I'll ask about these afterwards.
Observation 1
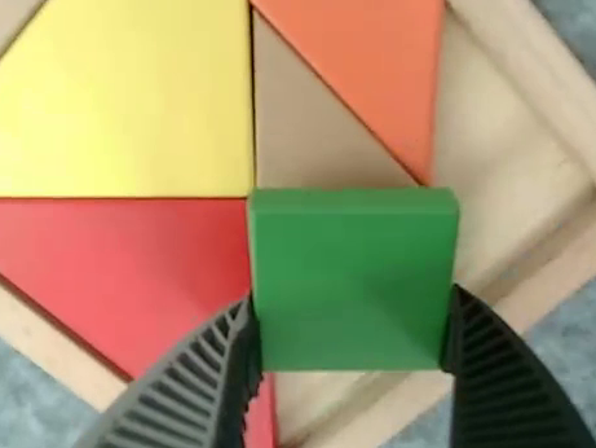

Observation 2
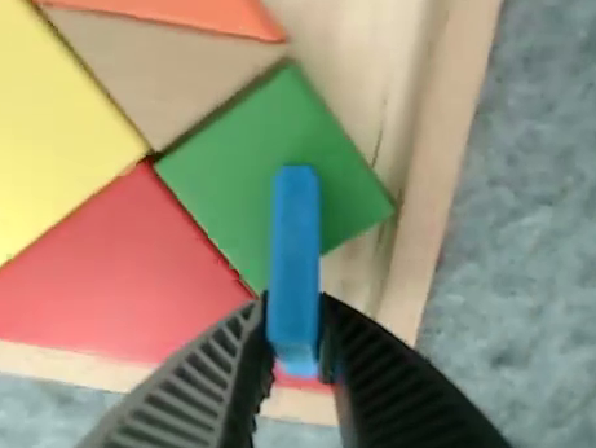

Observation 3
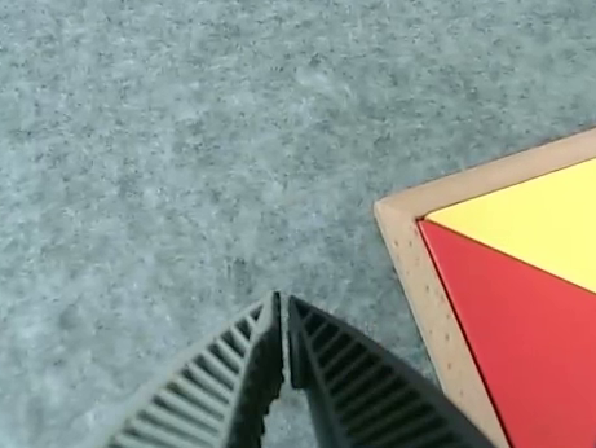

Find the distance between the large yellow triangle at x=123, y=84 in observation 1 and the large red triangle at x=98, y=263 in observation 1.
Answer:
Around 3.7 centimetres.
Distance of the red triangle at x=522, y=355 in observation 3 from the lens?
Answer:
Approximately 16.1 centimetres.
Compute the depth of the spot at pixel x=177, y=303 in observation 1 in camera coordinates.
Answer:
12.4 centimetres.
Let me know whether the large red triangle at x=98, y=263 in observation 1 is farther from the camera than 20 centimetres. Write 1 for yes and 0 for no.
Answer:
0
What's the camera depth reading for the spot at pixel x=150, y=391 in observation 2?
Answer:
Roughly 9.4 centimetres.
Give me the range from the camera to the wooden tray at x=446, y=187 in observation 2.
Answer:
About 11.4 centimetres from the camera.
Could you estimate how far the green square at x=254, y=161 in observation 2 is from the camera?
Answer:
It's about 11.4 centimetres away.
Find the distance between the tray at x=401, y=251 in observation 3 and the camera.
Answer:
That's 17.2 centimetres.
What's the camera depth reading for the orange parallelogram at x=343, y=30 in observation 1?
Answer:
10.5 centimetres, roughly.
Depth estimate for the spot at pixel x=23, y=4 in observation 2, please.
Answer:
Looks like 10.9 centimetres.
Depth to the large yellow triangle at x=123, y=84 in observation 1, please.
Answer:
Maybe 11.0 centimetres.
